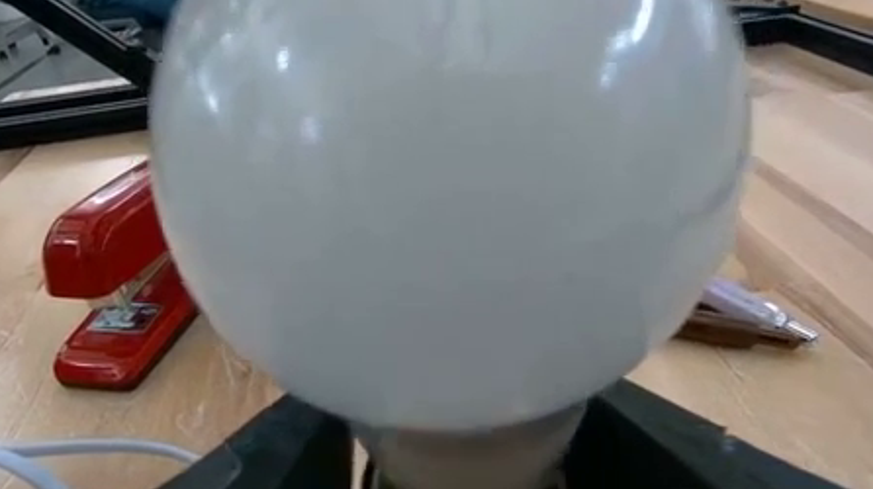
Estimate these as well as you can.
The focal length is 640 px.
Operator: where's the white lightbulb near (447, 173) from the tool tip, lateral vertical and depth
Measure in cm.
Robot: 0.7 centimeters left, 4.7 centimeters up and 4.8 centimeters back
